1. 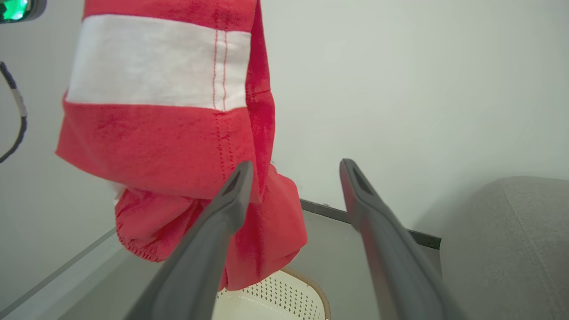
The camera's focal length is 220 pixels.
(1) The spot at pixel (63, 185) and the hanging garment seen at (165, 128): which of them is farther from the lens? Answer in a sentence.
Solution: The spot at pixel (63, 185) sits farther back.
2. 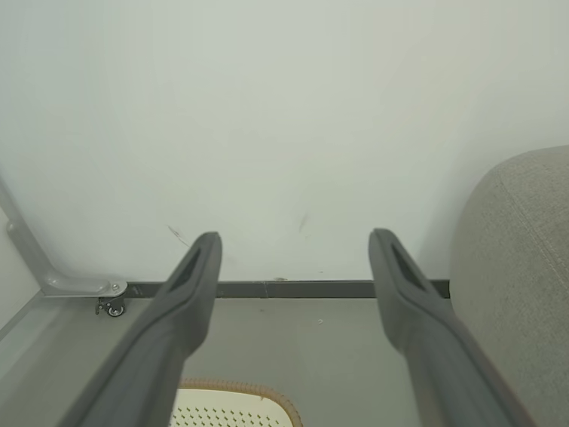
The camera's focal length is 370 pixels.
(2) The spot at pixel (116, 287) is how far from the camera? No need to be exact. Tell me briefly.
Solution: Maybe 0.80 m.
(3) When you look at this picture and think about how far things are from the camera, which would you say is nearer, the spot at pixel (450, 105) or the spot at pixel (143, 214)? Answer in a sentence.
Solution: It looks like the spot at pixel (450, 105) is nearer.
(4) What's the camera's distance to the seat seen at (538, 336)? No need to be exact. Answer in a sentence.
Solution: I'd estimate 0.31 m.
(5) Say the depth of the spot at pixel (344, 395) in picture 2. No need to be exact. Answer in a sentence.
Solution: It's roughly 0.59 m from the lens.
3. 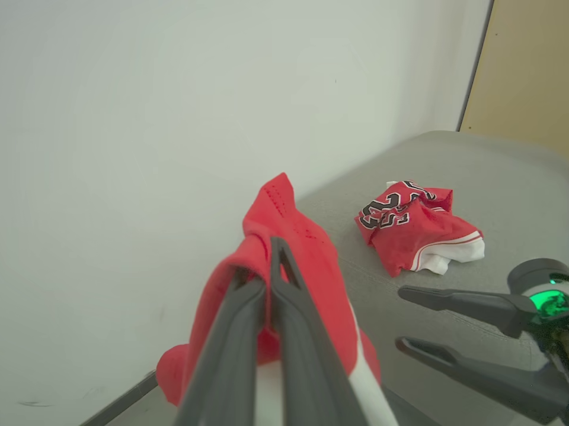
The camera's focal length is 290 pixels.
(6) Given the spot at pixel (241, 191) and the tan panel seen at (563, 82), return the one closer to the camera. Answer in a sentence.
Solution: The spot at pixel (241, 191) is nearer.
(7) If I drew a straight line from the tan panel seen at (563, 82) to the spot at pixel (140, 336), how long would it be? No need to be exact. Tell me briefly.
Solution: About 2.22 m, straight-line.
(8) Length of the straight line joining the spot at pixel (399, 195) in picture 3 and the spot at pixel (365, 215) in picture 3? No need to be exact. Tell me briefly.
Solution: Roughly 0.07 m.
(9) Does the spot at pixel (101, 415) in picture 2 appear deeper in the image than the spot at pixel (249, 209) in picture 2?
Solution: no
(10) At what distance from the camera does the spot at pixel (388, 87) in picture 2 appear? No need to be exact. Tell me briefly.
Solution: 0.52 m.
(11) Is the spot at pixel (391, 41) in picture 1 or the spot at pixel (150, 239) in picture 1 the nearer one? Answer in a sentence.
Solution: The spot at pixel (150, 239) in picture 1 is in front.
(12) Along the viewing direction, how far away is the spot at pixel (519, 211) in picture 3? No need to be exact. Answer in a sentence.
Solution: I'd say 0.64 m.
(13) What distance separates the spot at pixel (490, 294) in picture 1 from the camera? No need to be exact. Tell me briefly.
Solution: 0.31 m.
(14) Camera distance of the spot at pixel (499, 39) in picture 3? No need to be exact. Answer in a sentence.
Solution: The depth is 1.55 m.
